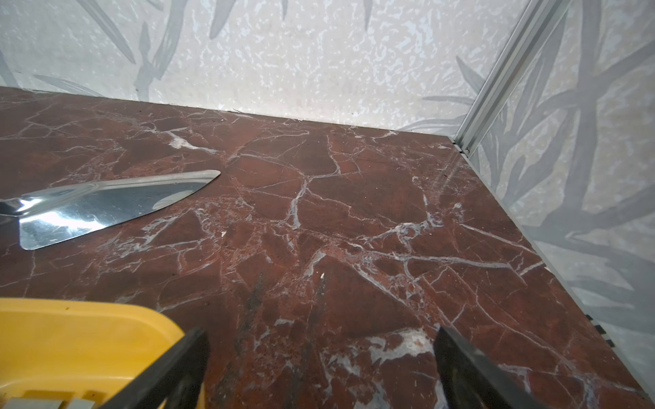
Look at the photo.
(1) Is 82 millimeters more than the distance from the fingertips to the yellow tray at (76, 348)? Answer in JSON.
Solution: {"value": false}
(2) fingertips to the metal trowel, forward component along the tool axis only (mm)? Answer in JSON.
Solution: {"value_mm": 108}
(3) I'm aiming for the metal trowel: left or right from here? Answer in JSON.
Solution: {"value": "left"}
